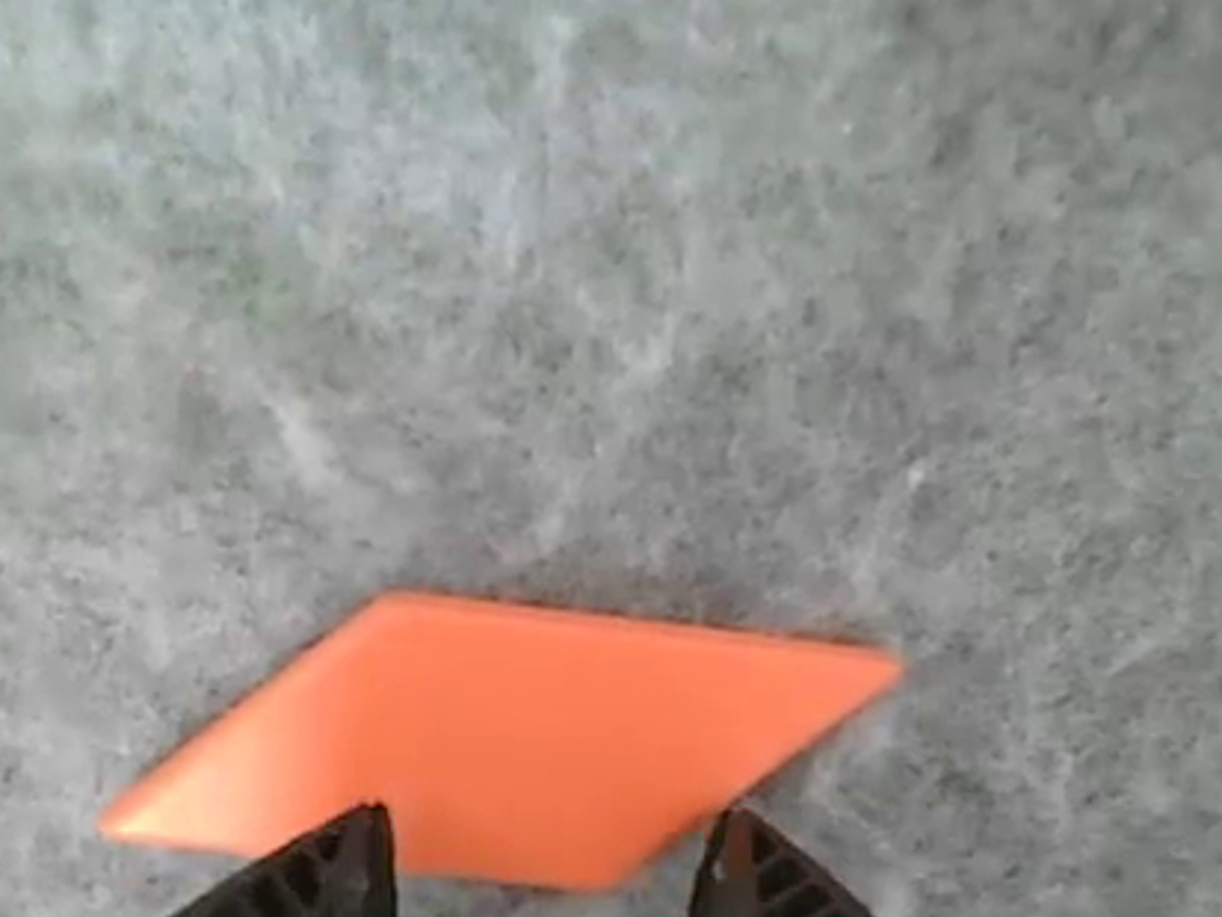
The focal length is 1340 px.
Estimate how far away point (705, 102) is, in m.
0.123
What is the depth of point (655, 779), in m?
0.126
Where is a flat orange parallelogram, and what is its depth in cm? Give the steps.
Location: (516, 735)
Edge pixels: (485, 879), (515, 605)
Span in pixels = √((515 − 485)² + (879 − 605)²) = 276 px
True span ≈ 2.7 cm
Distance = focal length × true span / span in pixels = 1340 × 2.7 / 276 = 13.1 cm
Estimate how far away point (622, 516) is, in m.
0.128
